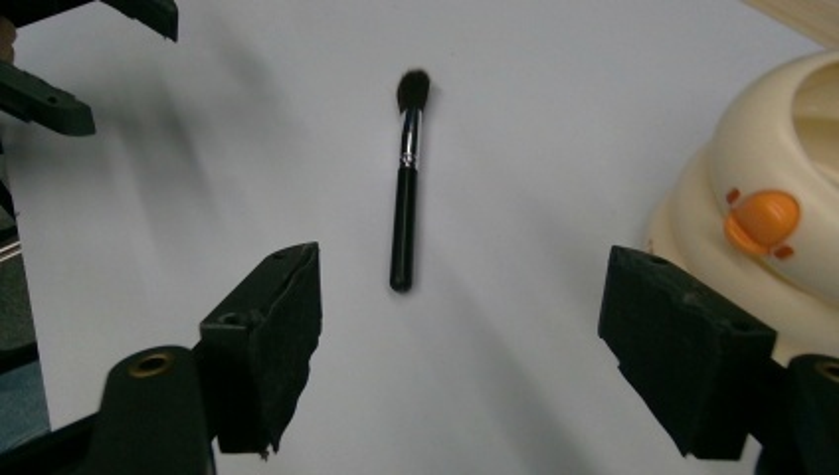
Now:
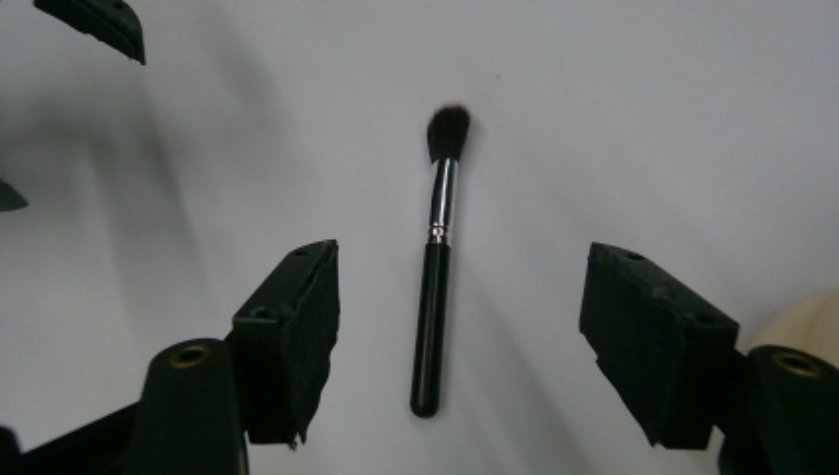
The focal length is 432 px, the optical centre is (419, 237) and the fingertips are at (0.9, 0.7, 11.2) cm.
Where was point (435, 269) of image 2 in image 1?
[405, 185]
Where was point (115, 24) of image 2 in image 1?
[159, 7]
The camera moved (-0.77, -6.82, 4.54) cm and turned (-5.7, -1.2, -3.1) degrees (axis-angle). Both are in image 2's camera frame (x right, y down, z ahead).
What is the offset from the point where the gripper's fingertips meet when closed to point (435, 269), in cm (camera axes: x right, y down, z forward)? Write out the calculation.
Match in image 1: (405, 185)
Lens distortion: small
With the camera's turn undone = (405, 185) rotated by (5.7, 1.2, 3.1) degrees = (418, 140)
Shift in y = 140 − 269 = -129 px
Pixels from centre = 140 − 237 = -97 px
Depth = (focal length × move down − pixels from centre × move ahead) / shift = (432 × (-6.82) − (-97) × 4.54) / (-129) = (-2946.24 − (-440.38)) / (-129) = -2505.86 / (-129) = 19.4 cm
Right of the camera = (x − centre x) × depth / focal length = (435 − 419) × 19.4 / 432 = 0.7 cm
Down from the camera = (y − centre y) × depth / focal length = (269 − 237) × 19.4 / 432 = 1.4 cm
From the fingertips = (right, down, depth) − fingertips = (0.7, 1.4, 19.4) − (0.9, 0.7, 11.2) = (-0.2, 0.7, 8.2) cm
If I closed now, would that point be between the fingertips? no
